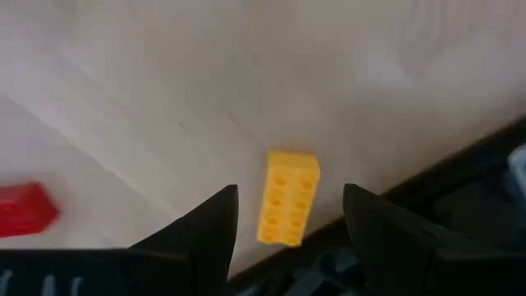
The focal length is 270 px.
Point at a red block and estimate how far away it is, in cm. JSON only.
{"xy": [24, 209], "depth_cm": 18.1}
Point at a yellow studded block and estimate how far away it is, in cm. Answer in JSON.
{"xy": [287, 209], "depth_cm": 17.4}
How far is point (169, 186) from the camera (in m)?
0.191
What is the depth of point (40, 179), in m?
0.189
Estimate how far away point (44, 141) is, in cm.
17.4
